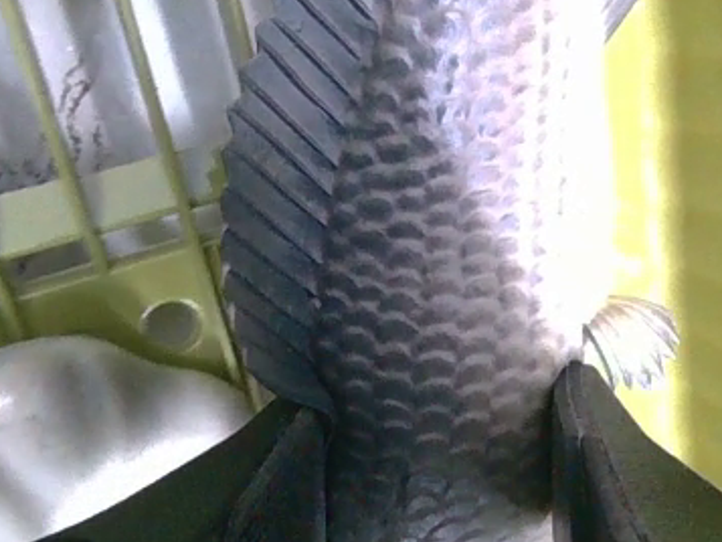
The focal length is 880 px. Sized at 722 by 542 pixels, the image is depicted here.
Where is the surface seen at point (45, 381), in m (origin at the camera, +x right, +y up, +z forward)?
(-0.046, -0.016, 0.137)

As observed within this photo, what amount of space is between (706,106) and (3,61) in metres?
0.13

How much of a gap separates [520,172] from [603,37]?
2.8 cm

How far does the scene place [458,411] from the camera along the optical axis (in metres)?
0.12

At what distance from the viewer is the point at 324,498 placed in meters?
0.12

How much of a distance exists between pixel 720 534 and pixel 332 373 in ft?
0.19

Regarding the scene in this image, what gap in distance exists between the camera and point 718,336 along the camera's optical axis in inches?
7.46

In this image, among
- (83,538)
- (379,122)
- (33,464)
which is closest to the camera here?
(83,538)

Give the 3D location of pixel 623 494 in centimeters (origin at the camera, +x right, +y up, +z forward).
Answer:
(2.6, -2.2, 8.4)

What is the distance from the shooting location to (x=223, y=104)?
15.7cm

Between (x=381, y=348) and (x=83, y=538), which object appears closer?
(x=83, y=538)

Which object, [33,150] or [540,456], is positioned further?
[33,150]

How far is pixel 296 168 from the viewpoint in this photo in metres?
0.11

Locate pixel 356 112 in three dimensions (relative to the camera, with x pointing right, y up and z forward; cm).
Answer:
(0.0, 2.0, 11.0)

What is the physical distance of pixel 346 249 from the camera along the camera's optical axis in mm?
114

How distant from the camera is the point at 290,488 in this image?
99mm

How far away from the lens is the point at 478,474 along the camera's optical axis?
4.70 inches

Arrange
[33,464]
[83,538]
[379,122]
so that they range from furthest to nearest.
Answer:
1. [33,464]
2. [379,122]
3. [83,538]

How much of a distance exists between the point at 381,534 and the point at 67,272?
0.07m

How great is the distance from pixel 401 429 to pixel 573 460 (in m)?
0.03

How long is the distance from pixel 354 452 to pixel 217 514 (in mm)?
39

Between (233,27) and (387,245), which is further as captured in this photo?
(233,27)

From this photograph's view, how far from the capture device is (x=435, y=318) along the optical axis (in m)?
0.11
